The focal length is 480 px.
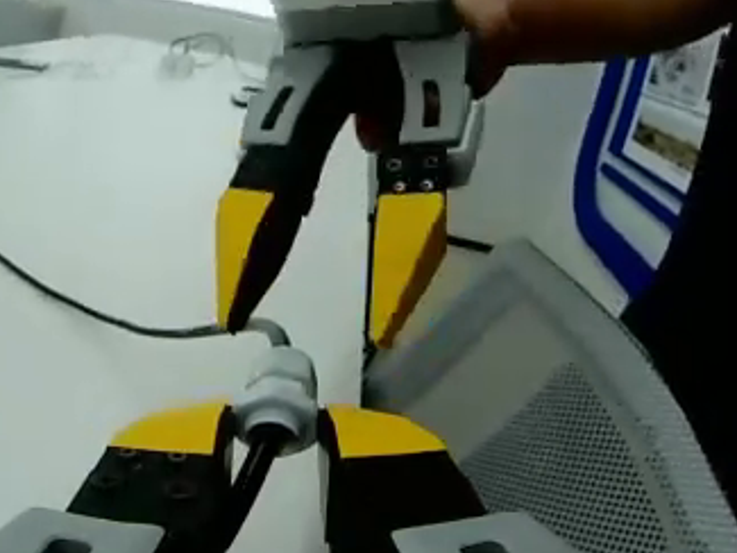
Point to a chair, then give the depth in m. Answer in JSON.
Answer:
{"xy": [561, 438], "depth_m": 0.250}

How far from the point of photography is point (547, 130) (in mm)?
2248

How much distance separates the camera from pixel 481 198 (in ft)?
8.11

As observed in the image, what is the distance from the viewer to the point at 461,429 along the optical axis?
316mm

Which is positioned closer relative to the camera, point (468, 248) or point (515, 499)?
point (515, 499)

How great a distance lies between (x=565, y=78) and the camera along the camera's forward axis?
2113 millimetres

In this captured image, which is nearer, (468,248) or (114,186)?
(114,186)

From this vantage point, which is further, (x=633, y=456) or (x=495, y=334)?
(x=495, y=334)

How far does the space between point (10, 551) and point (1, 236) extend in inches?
17.94

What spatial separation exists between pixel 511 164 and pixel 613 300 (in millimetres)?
899

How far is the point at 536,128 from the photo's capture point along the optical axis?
225.0cm

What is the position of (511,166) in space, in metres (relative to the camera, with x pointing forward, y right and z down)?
(2.363, 0.751, -0.534)

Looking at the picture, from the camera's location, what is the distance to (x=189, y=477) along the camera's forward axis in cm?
7.8

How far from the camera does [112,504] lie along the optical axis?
6.7 centimetres

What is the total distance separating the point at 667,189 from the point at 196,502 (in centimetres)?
193.3

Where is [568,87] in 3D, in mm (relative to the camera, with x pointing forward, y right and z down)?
(2128, 1037, -879)

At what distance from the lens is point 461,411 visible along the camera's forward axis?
1.063ft

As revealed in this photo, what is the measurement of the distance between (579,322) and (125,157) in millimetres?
632

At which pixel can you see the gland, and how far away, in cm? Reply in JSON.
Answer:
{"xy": [275, 395], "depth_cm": 12.1}
